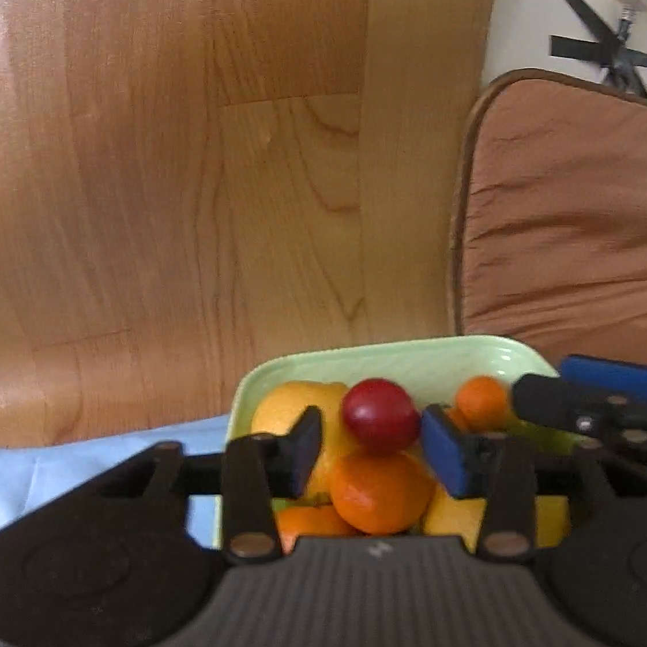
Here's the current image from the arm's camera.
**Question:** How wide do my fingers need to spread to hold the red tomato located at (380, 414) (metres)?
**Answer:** Best guess: 0.025 metres.

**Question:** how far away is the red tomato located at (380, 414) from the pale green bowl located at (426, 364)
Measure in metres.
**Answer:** I get 0.110 metres.

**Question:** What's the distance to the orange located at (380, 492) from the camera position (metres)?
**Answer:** 0.147 metres or so.

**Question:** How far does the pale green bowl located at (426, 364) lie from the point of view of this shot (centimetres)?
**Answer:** I'd say 25.3 centimetres.

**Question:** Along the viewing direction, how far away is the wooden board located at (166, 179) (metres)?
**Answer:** 0.228 metres from the camera.

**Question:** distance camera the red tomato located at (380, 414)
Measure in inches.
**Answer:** Around 5.8 inches.

